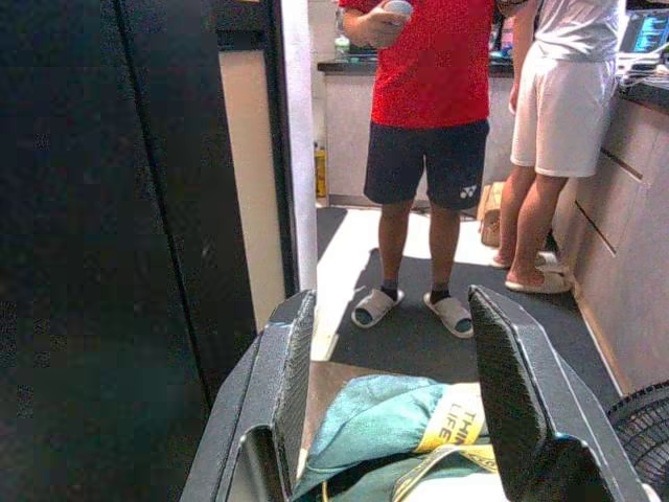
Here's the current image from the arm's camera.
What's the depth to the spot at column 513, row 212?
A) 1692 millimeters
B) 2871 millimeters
A
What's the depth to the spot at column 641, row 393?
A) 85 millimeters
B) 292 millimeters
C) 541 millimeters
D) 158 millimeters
C
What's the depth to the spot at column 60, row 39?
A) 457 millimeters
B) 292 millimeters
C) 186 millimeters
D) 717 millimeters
C
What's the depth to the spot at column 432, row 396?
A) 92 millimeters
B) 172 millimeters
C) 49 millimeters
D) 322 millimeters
D
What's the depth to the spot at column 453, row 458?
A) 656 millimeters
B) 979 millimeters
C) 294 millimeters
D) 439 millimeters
C
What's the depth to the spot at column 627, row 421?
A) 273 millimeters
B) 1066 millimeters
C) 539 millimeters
C
